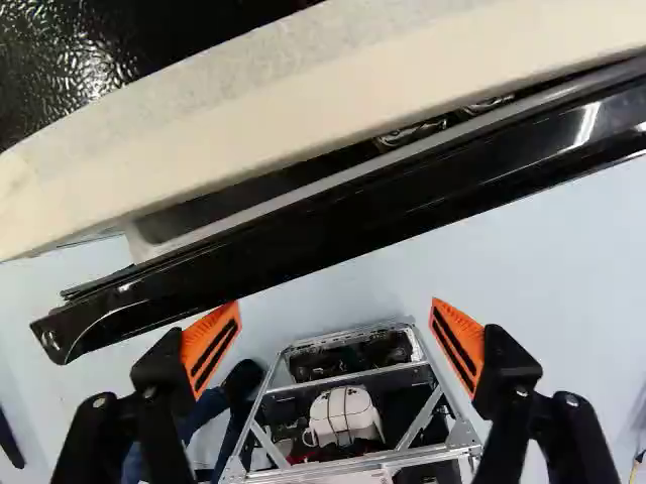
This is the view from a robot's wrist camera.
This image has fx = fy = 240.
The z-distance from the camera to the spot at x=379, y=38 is 9.4 cm.
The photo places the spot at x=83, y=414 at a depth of 9.4 cm.
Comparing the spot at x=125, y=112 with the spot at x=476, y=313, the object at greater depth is the spot at x=476, y=313.
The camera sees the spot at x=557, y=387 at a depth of 101.8 cm.
